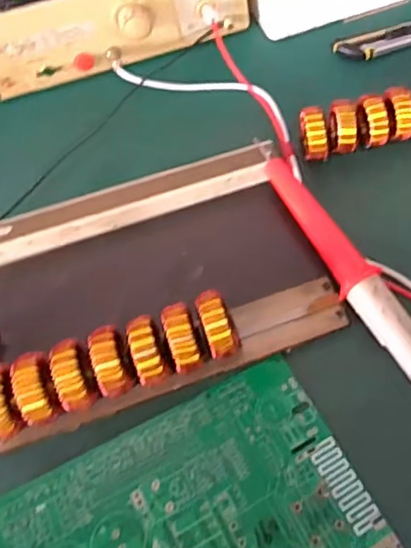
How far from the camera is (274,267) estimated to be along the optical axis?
1.683 ft

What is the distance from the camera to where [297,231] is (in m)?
0.513

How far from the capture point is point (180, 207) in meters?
0.546

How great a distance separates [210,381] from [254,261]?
11.7 centimetres

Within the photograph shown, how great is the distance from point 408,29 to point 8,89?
469 mm

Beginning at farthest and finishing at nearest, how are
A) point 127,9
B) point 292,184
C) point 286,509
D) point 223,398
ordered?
1. point 127,9
2. point 292,184
3. point 223,398
4. point 286,509

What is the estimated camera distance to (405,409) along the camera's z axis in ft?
1.442

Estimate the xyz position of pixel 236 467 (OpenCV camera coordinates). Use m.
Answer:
(0.025, 0.139, 0.426)

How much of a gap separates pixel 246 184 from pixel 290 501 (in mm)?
278

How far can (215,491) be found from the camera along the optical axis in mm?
417

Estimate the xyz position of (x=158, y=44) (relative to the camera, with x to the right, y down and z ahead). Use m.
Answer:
(-0.054, -0.271, 0.646)

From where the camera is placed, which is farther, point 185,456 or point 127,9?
point 127,9

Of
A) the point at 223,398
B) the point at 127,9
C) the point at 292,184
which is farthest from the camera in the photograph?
the point at 127,9

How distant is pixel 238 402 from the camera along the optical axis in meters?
0.451

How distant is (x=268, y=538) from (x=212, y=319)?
0.153m

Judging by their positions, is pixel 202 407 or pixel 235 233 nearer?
pixel 202 407

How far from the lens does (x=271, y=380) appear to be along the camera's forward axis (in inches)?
18.15

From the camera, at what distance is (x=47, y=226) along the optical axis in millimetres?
541

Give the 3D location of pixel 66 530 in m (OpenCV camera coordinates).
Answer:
(-0.088, 0.166, 0.404)

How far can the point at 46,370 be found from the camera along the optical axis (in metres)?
0.435

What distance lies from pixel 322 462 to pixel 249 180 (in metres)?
0.260

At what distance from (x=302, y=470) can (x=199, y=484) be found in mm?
75

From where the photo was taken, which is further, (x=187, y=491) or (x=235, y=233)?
(x=235, y=233)
